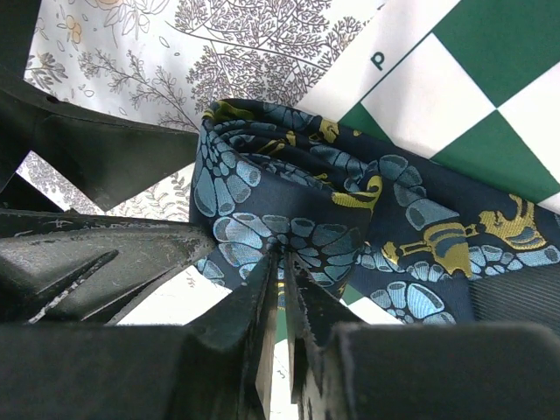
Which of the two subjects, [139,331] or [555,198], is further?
[555,198]

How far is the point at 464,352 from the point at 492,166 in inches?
5.13

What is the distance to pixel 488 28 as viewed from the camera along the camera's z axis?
129 mm

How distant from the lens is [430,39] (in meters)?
0.140

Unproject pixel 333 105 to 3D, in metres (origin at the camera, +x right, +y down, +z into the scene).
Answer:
(0.024, -0.046, 0.169)

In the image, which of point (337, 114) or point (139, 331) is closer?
point (139, 331)

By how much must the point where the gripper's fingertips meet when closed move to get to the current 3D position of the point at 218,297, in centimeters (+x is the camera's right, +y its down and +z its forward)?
(-4.3, 4.0, 11.0)

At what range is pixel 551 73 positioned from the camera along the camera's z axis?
0.405ft

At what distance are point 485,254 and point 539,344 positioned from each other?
0.127 meters

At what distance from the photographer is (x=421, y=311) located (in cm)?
17.0

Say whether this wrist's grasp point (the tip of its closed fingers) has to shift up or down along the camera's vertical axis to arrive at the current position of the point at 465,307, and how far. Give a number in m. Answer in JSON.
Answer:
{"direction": "down", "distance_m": 0.021}

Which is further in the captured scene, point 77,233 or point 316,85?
point 316,85

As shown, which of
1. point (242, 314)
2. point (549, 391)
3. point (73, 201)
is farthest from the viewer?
point (73, 201)

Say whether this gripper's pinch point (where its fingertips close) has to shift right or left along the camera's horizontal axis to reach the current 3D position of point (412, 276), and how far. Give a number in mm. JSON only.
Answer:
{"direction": "right", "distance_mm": 58}

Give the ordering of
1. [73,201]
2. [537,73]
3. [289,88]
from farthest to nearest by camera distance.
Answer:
[73,201] > [289,88] > [537,73]

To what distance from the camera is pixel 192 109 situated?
0.216 meters

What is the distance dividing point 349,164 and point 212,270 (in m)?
0.073

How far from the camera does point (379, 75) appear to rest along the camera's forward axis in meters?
0.154

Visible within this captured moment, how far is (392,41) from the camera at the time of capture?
0.147 metres

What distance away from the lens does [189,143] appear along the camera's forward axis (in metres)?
0.207

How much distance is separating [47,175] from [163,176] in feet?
0.601

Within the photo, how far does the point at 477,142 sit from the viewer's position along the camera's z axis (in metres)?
0.142

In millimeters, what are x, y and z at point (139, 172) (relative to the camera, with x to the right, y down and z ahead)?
(-79, -21, 214)

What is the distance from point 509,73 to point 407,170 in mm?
48

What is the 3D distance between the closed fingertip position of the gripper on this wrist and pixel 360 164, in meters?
0.049

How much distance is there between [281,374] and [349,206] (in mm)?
162

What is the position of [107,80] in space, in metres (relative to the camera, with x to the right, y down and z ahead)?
(-0.114, -0.085, 0.250)
